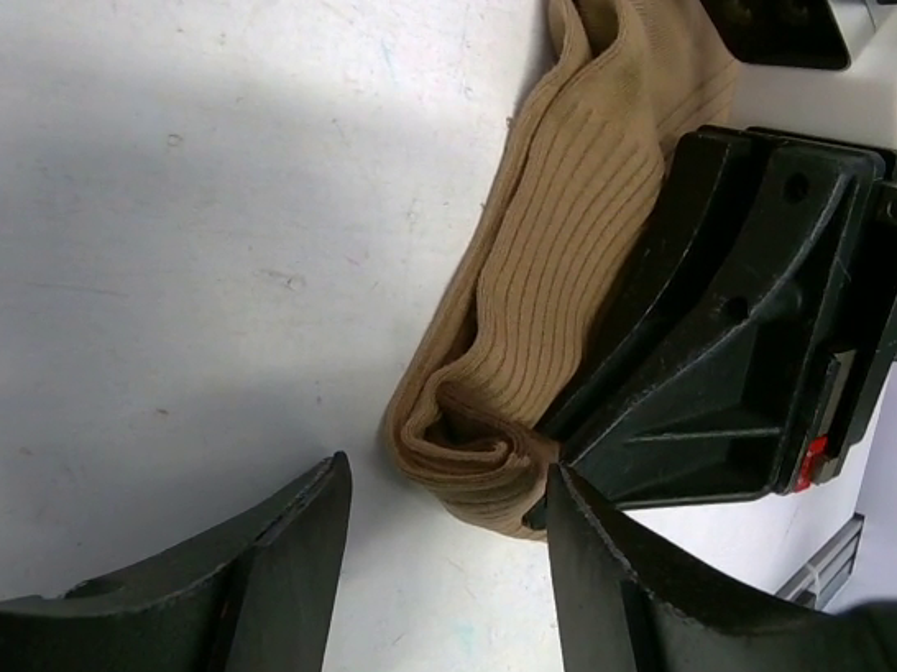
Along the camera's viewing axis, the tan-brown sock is 18.5 cm out.
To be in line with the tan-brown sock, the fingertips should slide 5.4 cm to the right.
